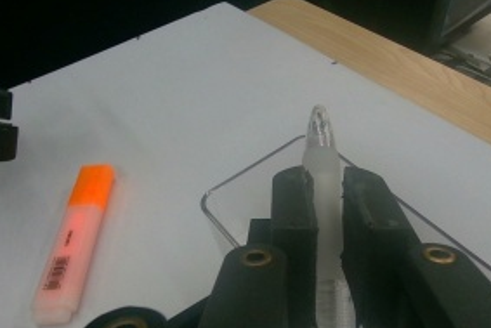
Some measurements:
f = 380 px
Width of the orange highlighter at column 66, row 266 greater than 56 mm? Answer yes or no. No
camera to the orange highlighter at column 66, row 266 distance pls 236 mm
